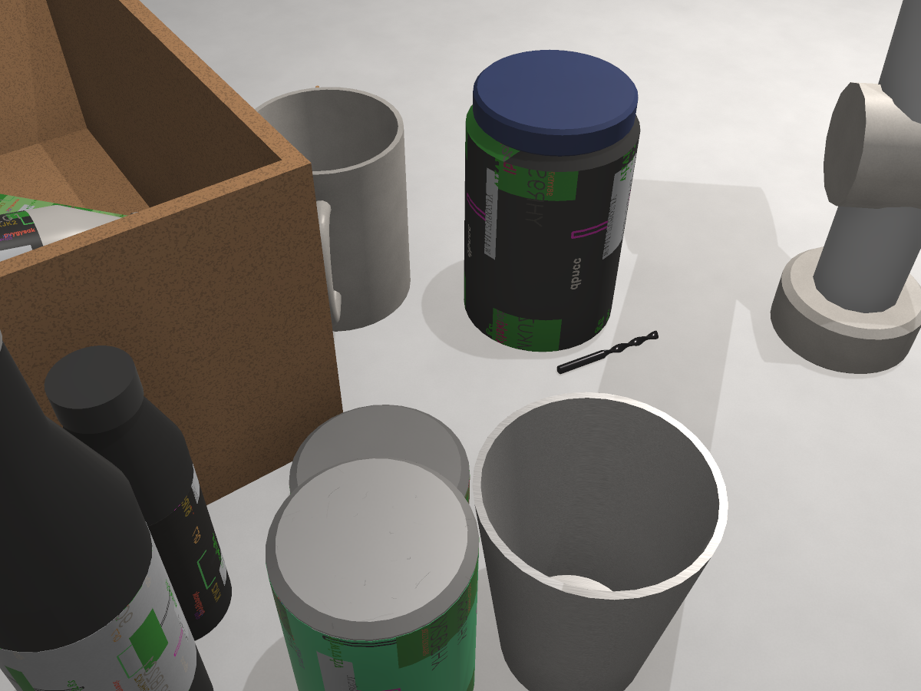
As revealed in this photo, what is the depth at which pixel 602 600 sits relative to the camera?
0.983 feet

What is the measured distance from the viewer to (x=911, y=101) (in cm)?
43.1

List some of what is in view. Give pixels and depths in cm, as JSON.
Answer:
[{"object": "can", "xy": [377, 579], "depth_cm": 30.5}, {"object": "cup", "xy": [592, 530], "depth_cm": 40.6}]

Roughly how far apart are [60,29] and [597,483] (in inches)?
19.45

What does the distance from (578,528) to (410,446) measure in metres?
0.089

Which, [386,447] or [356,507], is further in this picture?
[386,447]

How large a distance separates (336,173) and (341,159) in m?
0.096

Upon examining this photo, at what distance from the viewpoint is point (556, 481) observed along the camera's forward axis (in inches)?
15.27

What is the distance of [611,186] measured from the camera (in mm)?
459

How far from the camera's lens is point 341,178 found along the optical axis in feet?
1.556

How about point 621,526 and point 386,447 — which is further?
point 386,447

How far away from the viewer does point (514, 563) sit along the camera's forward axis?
308 mm

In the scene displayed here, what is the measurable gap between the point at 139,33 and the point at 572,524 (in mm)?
327

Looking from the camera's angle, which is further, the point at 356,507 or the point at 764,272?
the point at 764,272

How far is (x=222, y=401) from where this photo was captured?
42.2 centimetres

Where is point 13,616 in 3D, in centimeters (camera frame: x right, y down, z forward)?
(-12.9, 7.8, 26.6)

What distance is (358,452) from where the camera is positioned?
0.438 meters

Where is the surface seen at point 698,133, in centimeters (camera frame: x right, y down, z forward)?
(18.1, -16.2, 70.4)
